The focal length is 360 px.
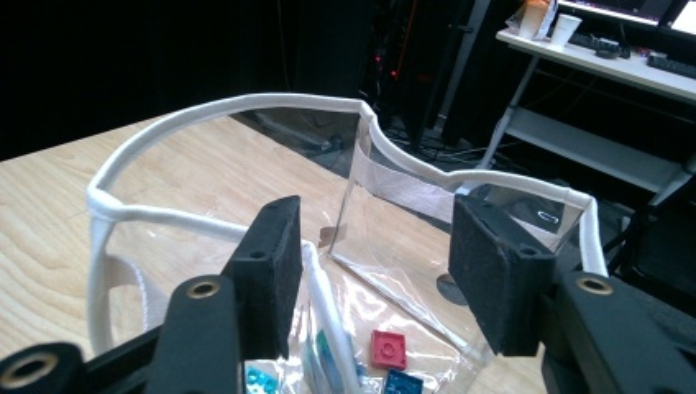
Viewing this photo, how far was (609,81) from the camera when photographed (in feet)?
4.925

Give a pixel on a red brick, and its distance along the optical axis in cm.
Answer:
(388,348), 32.8 cm

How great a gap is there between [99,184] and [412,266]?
0.345m

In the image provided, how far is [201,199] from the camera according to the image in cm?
46.1

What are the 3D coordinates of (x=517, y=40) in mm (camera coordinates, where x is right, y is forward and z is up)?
(584, 1217, 539)

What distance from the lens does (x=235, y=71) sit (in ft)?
5.050

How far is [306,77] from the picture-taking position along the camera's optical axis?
159.3 cm

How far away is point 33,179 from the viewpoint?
43.6 cm

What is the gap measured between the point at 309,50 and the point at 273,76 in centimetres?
20.2

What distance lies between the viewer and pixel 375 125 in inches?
9.72

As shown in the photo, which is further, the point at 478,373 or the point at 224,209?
the point at 224,209

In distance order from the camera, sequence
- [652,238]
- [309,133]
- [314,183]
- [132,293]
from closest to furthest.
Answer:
[132,293], [309,133], [314,183], [652,238]

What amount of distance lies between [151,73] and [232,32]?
0.359m

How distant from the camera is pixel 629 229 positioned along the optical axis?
37.29 inches

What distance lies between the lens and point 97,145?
0.511m

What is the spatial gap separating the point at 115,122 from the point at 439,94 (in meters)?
1.345

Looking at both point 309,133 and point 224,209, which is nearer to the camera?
point 309,133

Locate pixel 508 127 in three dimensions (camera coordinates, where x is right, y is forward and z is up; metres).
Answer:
(0.794, 1.761, 0.346)
